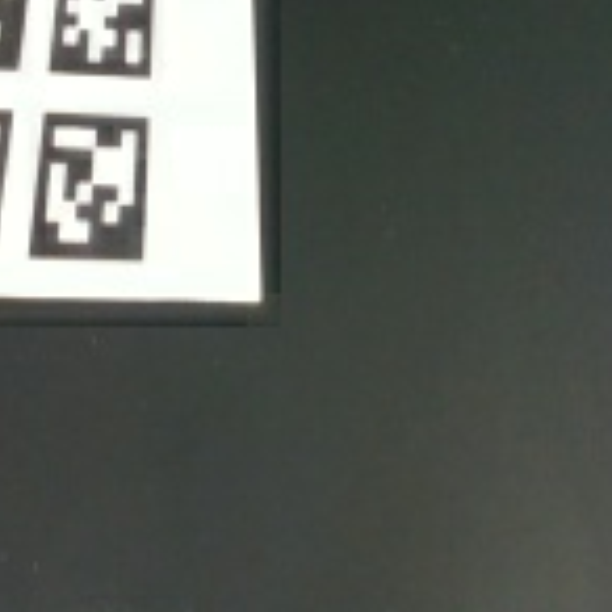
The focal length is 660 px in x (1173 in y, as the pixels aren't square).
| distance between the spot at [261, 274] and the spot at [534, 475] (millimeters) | 119 |
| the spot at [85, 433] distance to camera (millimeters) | 248 |
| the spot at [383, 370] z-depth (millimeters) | 277 |
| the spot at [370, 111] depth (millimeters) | 327 |
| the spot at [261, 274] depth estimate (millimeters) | 285 |
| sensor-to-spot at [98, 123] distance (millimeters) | 301 |
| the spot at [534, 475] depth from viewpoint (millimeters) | 270 |
